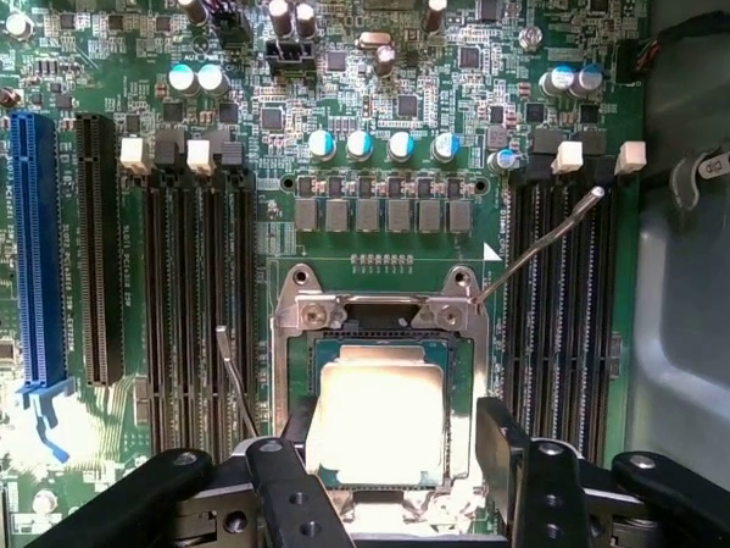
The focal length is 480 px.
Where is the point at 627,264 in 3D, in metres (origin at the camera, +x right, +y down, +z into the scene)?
(0.094, -0.003, 0.171)

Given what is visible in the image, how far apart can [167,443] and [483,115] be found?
0.526ft

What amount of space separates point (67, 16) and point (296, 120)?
83mm

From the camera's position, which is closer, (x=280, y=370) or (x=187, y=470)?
(x=187, y=470)

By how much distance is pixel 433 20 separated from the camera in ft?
0.511

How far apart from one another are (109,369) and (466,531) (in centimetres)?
13.9

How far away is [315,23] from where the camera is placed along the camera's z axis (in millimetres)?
156

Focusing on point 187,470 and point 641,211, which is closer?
point 187,470

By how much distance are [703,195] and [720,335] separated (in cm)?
4.3

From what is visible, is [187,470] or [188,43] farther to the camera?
[188,43]

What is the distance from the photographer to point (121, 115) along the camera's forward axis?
161mm

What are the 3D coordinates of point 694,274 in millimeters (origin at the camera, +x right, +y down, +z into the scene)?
(104, 0, 152)

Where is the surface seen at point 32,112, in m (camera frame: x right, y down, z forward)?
(-0.106, -0.051, 0.150)

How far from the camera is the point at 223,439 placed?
0.556 ft

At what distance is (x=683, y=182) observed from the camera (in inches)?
5.87

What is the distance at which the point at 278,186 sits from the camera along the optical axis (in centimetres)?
16.5

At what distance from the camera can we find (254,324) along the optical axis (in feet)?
0.546

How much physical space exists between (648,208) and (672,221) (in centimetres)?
1.1

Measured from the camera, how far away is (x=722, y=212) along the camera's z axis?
0.462 feet

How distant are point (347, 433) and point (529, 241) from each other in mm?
92

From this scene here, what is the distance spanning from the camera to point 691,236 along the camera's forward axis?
0.153 meters
